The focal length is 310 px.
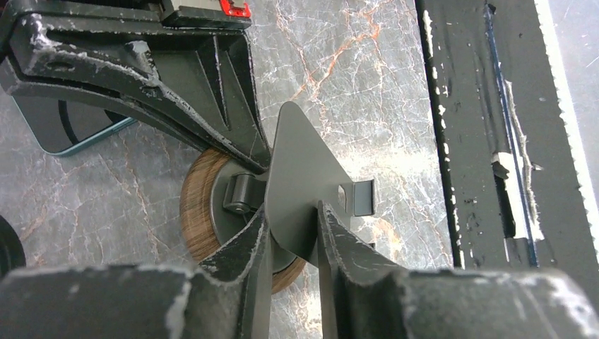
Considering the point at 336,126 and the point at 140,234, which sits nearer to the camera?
the point at 140,234

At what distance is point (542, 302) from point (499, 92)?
0.28m

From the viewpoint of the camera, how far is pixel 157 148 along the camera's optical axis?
0.706 feet

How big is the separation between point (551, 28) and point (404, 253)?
0.839 ft

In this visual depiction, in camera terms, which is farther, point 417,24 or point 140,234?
point 417,24

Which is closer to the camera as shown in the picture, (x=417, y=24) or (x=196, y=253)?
(x=196, y=253)

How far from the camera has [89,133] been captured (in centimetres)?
20.9

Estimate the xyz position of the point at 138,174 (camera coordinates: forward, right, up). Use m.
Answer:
(0.210, -0.114, -0.002)

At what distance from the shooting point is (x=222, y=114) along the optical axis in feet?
0.55

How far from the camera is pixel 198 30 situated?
14.5cm

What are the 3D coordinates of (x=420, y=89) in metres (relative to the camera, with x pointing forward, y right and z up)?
(0.254, 0.097, 0.068)

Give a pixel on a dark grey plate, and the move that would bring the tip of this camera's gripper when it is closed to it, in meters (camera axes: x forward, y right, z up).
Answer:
(304, 176), offset (-0.010, 0.002, 0.016)

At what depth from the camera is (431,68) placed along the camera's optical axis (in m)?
0.26

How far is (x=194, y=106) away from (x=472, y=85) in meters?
0.23

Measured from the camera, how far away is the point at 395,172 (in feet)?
0.77

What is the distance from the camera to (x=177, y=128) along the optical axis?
16.1 cm

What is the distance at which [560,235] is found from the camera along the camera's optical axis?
0.24 meters

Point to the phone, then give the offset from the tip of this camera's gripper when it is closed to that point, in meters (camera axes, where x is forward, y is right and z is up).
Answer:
[70,127], offset (0.058, -0.158, 0.048)

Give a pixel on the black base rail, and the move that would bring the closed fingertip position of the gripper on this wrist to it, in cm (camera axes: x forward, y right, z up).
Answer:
[480, 141], offset (10.1, 14.7, 4.2)

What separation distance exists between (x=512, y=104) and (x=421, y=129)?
0.09 m
